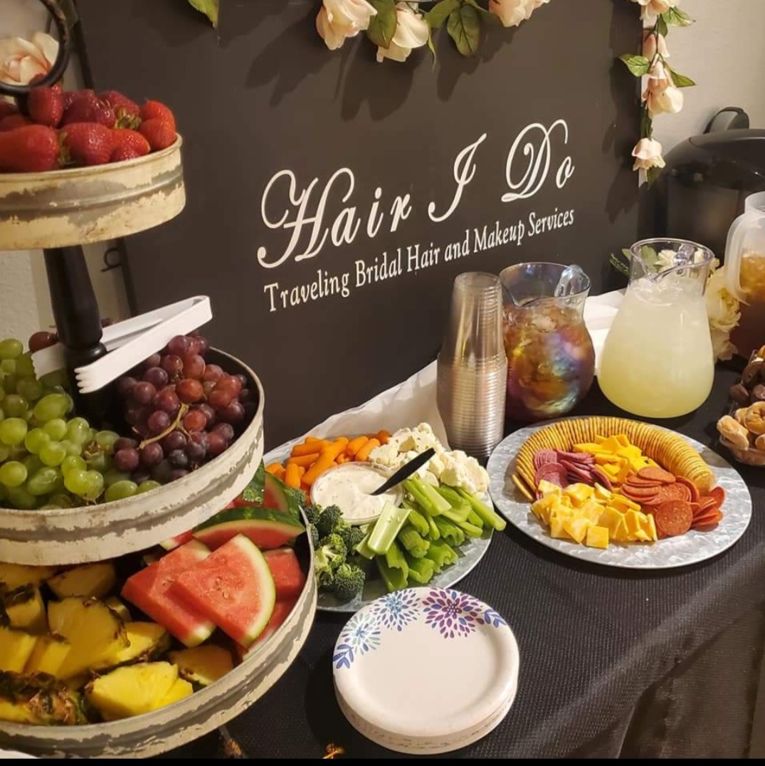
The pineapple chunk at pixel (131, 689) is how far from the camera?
1.069 metres
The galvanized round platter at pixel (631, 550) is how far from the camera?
1.410 metres
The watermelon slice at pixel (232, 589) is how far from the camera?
1.143 metres
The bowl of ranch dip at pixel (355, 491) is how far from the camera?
1.470 metres
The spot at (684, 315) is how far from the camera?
1.608 metres
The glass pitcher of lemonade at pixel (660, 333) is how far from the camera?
1.620 metres
